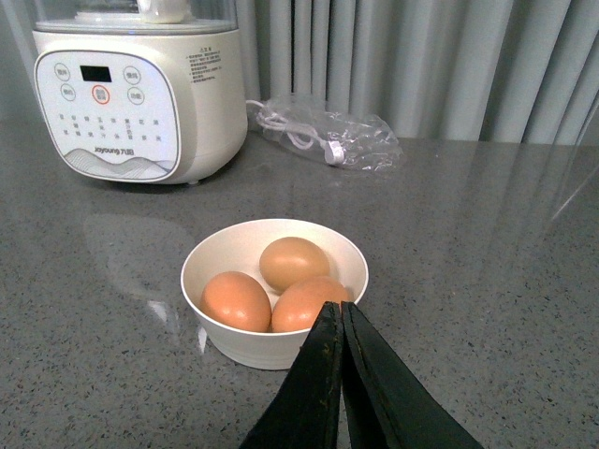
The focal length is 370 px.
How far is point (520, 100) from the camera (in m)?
0.599
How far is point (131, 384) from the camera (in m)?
0.219
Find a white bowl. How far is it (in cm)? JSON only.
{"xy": [231, 250], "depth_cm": 28.0}
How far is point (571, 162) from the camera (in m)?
0.549
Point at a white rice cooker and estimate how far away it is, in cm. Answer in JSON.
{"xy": [140, 79], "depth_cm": 35.1}
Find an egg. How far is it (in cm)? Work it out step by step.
Location: (234, 299)
Edge pixels: (204, 289), (271, 311)
Span in pixels = √((271 - 204)² + (311 - 289)²) = 71 px
Real span ≈ 4.4 cm
Depth = focal length × real span / span in pixels = 370 × 4.4 / 71 = 22.9 cm
